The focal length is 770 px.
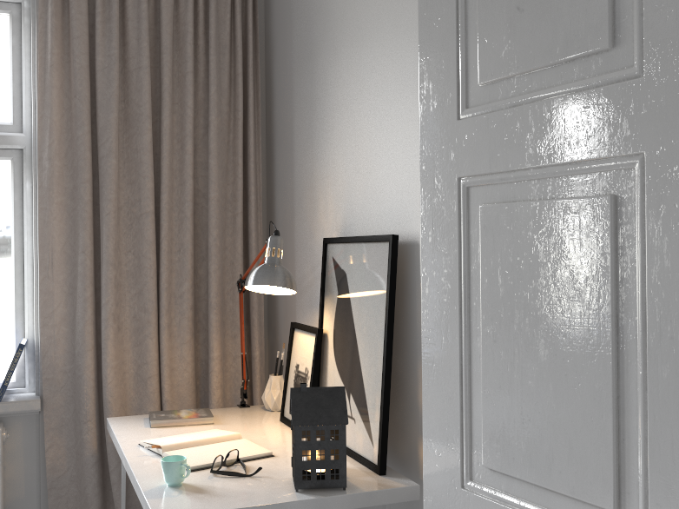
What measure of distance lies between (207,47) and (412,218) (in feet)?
4.72

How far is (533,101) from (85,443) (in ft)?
6.97

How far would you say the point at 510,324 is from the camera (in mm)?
1393

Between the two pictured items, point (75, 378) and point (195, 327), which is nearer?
point (75, 378)

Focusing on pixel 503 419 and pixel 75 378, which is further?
pixel 75 378

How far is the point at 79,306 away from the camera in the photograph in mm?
2769

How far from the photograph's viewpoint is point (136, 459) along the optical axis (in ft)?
6.95

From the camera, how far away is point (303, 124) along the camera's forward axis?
2747mm

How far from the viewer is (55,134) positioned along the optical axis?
2752 millimetres

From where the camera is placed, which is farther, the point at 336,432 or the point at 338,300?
the point at 338,300

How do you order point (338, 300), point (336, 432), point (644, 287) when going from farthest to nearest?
1. point (338, 300)
2. point (336, 432)
3. point (644, 287)

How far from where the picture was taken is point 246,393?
2.83 m

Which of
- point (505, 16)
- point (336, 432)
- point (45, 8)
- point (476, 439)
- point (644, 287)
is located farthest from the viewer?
point (45, 8)

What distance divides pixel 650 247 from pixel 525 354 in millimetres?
315

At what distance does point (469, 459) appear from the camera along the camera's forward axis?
150 centimetres

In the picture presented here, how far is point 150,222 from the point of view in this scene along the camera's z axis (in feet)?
9.36

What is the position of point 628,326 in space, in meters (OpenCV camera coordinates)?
(0.44, 0.11, 1.19)

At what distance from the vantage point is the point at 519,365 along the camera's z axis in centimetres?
138

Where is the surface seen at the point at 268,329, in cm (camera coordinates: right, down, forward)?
(-29, 31, 317)

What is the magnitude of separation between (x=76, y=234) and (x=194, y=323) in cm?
56

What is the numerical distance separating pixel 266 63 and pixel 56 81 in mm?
844

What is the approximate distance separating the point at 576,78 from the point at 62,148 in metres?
2.06

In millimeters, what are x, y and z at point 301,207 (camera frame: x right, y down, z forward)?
(-137, -171, 2774)
